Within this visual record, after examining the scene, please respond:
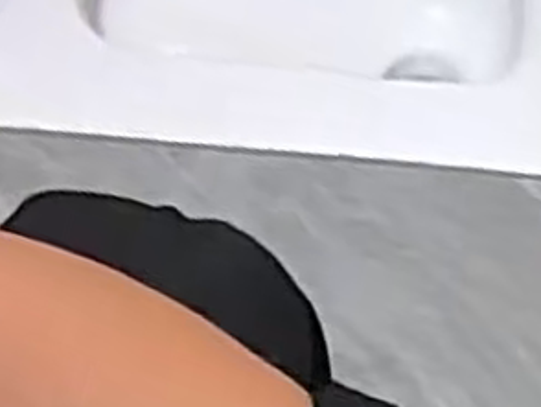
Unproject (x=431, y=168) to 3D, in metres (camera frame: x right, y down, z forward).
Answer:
(0.136, -0.030, 1.088)

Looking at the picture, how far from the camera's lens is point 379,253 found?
41.08 inches

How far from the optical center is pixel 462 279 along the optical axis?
1.01m

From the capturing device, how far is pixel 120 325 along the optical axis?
0.36m

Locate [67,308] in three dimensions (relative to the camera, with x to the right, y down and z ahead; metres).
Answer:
(-0.055, 0.028, 0.357)

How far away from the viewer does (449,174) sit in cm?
108.2

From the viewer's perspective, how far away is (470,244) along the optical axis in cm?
102.3

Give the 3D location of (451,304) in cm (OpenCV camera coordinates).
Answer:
(14.3, 8.0, 101.7)

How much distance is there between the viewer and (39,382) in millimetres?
342

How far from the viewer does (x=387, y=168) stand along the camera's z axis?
3.544 feet

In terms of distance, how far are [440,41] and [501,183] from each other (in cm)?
22.8

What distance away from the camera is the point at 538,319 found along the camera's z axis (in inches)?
39.29

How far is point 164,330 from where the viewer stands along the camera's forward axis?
1.214 ft
